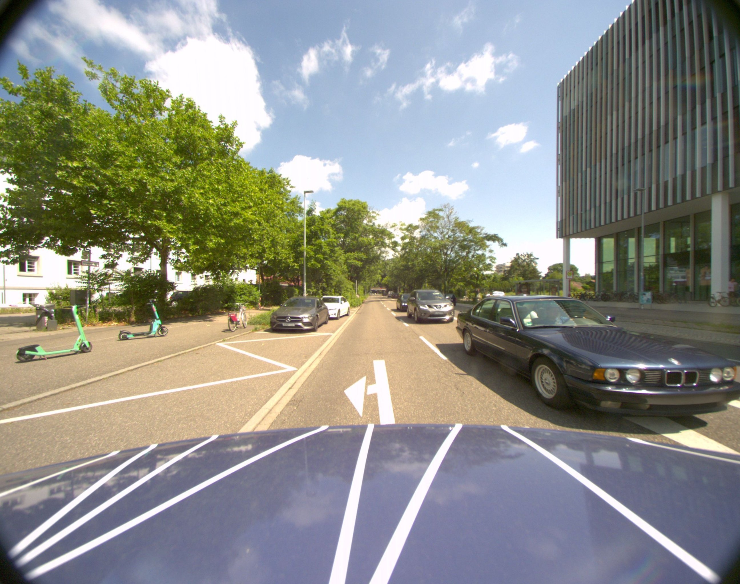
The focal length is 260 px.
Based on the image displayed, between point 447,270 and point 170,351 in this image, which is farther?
point 447,270

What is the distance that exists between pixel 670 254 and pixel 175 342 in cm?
3946

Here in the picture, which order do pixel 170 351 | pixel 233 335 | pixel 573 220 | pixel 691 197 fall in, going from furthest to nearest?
pixel 573 220 → pixel 691 197 → pixel 233 335 → pixel 170 351

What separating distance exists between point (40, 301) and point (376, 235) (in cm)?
3288

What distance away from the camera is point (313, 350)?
776cm

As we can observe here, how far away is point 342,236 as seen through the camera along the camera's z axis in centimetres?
3500

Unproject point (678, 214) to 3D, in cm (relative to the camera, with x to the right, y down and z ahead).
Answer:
(2768, -721, 2341)

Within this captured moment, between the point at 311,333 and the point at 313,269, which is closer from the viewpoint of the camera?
the point at 311,333

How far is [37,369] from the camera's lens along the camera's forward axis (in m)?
5.34

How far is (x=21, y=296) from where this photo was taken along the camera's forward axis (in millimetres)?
18730

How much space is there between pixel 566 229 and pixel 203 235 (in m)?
38.3

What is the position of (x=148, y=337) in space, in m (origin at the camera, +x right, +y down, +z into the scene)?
(-6.91, 1.31, 8.04)

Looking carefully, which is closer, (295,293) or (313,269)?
(313,269)

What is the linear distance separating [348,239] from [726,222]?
3330cm

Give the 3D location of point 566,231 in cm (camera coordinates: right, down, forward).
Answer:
(2426, -789, 3230)

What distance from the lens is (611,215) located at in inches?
1036

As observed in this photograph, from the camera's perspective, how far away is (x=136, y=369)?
550cm

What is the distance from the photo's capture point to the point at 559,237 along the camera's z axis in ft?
110

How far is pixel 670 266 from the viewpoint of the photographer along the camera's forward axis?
2504cm

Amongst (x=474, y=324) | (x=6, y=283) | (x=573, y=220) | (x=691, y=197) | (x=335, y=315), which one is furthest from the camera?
(x=573, y=220)

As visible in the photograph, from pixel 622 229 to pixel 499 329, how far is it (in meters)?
36.5

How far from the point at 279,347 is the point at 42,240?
14.2 m

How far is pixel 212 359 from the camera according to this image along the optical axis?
21.5 ft
